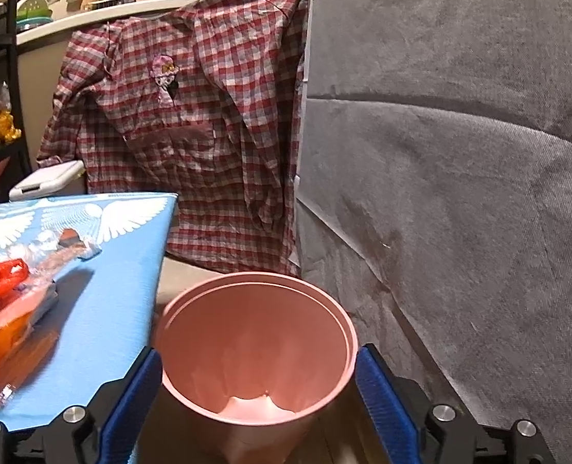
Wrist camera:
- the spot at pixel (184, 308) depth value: 412 mm
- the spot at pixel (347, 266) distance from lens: 418 mm
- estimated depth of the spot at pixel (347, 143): 397 mm
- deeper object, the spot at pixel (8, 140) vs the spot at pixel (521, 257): The spot at pixel (8, 140)
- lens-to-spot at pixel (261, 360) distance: 518 mm
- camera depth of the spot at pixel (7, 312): 230 mm
